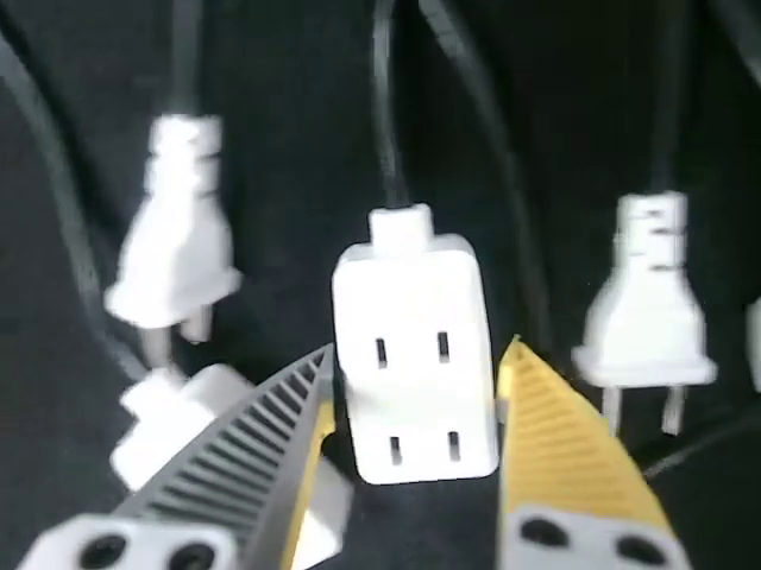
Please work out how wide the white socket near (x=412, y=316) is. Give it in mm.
32 millimetres.
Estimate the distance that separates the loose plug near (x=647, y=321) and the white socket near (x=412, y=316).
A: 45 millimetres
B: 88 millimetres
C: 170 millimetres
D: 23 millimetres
A
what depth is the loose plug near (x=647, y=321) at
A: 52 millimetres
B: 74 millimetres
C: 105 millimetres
C
